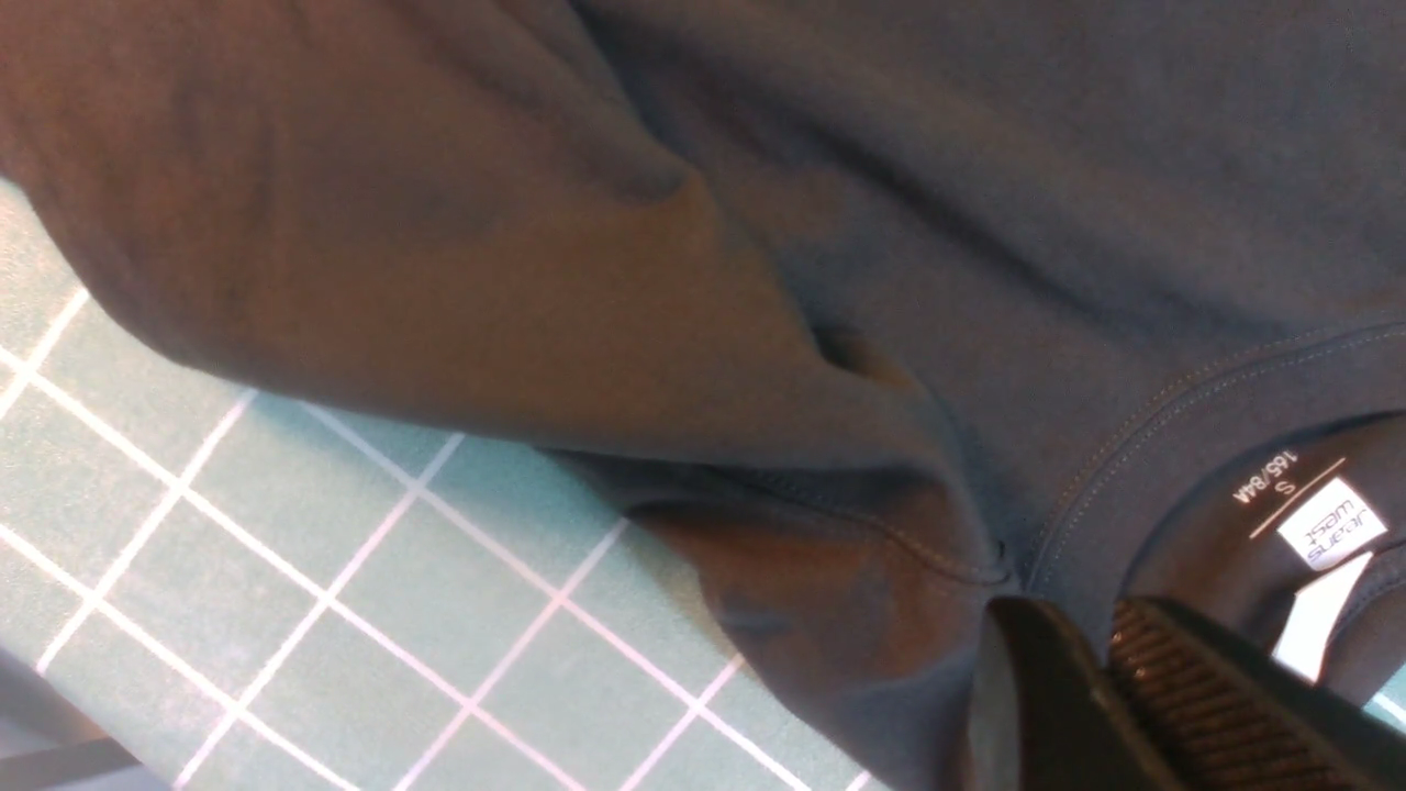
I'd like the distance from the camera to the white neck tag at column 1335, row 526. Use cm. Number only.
25.6

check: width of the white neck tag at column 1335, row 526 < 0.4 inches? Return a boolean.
False

